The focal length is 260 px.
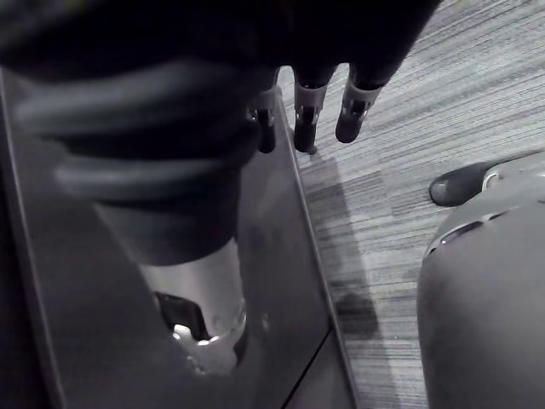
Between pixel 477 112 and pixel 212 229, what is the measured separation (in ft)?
2.10

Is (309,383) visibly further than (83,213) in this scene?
Yes

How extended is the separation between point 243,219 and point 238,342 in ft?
0.66

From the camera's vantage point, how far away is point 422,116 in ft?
1.77

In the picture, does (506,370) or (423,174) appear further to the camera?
(423,174)

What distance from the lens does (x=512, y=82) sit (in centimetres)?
46.6

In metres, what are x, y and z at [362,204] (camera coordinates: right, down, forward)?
(0.228, -0.023, 0.603)

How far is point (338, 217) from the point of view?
630 mm

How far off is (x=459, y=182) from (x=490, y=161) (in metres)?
0.07

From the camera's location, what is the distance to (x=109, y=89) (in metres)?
0.04

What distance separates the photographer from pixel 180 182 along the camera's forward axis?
0.05 m

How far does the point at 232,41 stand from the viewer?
0.04 m

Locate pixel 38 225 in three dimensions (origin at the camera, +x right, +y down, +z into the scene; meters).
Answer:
(-0.112, 0.006, 0.126)

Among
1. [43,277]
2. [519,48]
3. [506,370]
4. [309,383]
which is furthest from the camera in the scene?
[519,48]

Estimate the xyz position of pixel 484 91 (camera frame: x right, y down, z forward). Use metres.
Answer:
(0.423, -0.236, 0.487)

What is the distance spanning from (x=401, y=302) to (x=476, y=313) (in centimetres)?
50.3

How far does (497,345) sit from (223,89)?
14.7 centimetres

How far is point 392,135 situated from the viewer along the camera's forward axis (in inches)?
22.47

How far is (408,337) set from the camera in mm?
561

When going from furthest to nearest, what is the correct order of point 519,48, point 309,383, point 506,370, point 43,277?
1. point 519,48
2. point 309,383
3. point 43,277
4. point 506,370

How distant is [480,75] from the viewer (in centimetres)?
49.0

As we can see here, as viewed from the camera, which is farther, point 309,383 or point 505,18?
point 505,18

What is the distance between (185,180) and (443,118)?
2.076 ft
